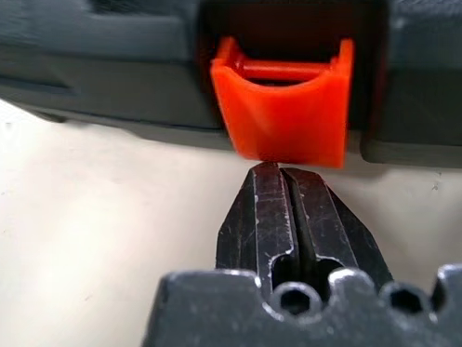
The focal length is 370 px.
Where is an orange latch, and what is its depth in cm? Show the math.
Location: (280, 111)
Endpoints: (214, 92), (349, 103)
Apparent span = sqrt((349 - 214)**2 + (103 - 92)**2) = 135 px
Actual span ~ 2.7 cm
Depth = focal length * actual span / apparent span = 370 * 2.7 / 135 = 7.4 cm
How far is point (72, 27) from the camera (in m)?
0.072
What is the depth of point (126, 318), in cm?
10.6
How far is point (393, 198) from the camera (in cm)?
10.0
